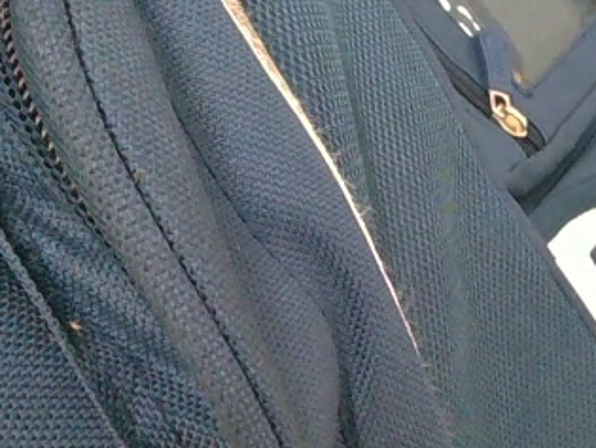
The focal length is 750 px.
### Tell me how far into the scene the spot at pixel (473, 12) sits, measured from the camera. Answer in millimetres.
Around 276 mm.

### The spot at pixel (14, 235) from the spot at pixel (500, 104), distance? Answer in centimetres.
That's roughly 18.7 cm.

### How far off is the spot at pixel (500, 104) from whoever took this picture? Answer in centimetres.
Approximately 25.4 cm.

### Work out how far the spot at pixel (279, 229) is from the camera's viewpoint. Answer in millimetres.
That's 115 mm.

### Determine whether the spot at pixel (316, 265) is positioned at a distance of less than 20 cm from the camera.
yes

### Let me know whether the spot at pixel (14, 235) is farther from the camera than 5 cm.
yes

